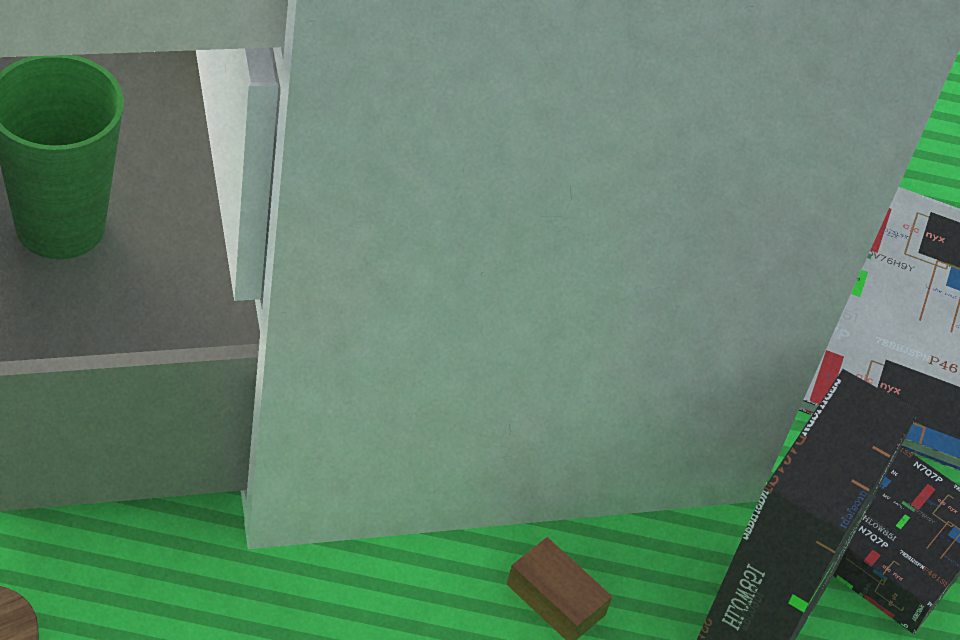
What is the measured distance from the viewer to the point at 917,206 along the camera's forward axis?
48.16 inches

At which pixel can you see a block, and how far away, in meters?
(559, 590), 1.003 meters

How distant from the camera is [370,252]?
0.846m

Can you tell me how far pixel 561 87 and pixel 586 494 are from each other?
1.021 feet

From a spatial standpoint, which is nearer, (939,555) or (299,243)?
(299,243)

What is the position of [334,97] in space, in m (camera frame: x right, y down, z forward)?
(-0.057, -0.086, 0.768)

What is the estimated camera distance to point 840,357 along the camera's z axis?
113.8cm

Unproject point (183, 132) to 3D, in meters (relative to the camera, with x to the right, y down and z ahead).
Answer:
(-0.175, -0.111, 1.165)

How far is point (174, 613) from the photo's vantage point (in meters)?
0.986

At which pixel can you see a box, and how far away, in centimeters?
[809,513], 87.9 centimeters

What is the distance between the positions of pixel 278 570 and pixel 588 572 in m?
0.162

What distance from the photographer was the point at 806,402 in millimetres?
1118

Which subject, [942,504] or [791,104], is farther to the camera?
[942,504]

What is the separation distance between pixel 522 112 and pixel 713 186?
0.351 ft

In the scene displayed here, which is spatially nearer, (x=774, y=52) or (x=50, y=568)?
(x=774, y=52)

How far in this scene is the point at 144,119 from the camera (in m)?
1.167

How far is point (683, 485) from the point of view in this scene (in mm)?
1050

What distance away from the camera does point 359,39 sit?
0.746m
